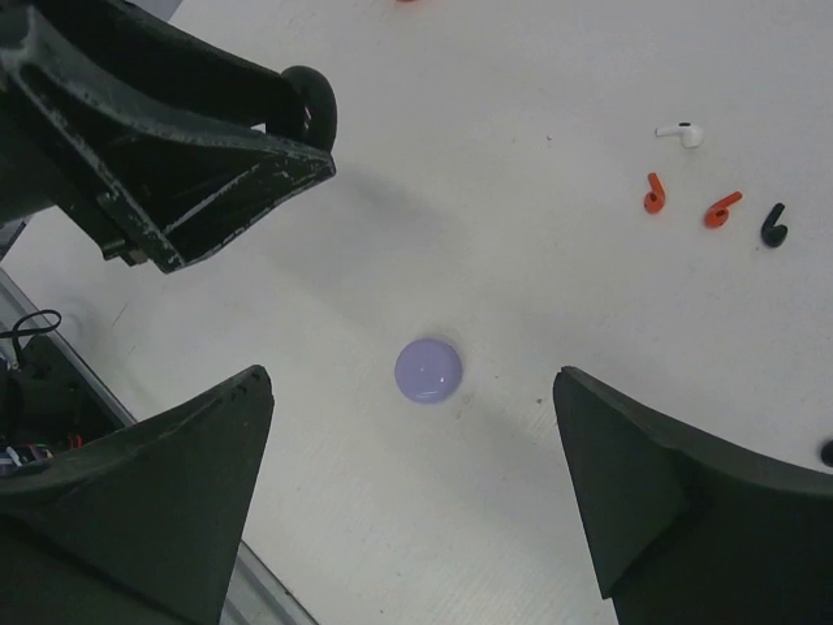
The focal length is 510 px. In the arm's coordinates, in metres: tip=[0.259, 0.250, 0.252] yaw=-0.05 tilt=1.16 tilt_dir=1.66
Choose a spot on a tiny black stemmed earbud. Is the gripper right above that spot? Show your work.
Tiny black stemmed earbud: pixel (773, 235)
Spot straight below the gripper: (520, 419)
Offset right in the picture ≈ 0.173 m
Offset up in the picture ≈ 0.115 m
Picture right, in the arm's axes = (cos(yaw), sin(yaw)) = (cos(-0.05), sin(-0.05)) = (0.999, -0.050)
Picture up, in the arm's axes = (-sin(yaw), cos(yaw)) = (0.050, 0.999)
Move = offset right × picture right + offset up × picture up = 0.173 × (0.999, -0.050) + 0.115 × (0.050, 0.999) = (0.179, 0.106) m
New position = tip + move = (0.259, 0.250) + (0.179, 0.106) = (0.438, 0.356) m
Distance to move = √(0.179² + 0.106²) = 0.208 m
Lined up (within 0.02 m)? 0.208 ≥ 0.02, so no
